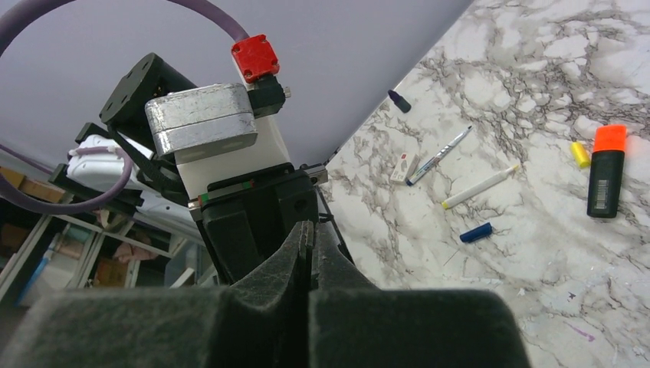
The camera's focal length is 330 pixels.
Input: In image terms, which way, right or left, should the gripper shift to go from the dark blue cap located at <481, 231> over to the yellow cap located at <581, 156>?
Options: right | left
Output: right
Input: If detections are sorted by top-left-origin y in ascending order, which comes first, the dark blue cap located at <481, 231> or the yellow cap located at <581, 156>?
Options: the yellow cap | the dark blue cap
Output: the yellow cap
Input: To put a marker next to the yellow cap located at <581, 156> on the side farthest from the dark blue cap located at <481, 231>, should it go on the left or right of the yellow cap located at <581, 156> in the photo?
Options: left | right
Output: right
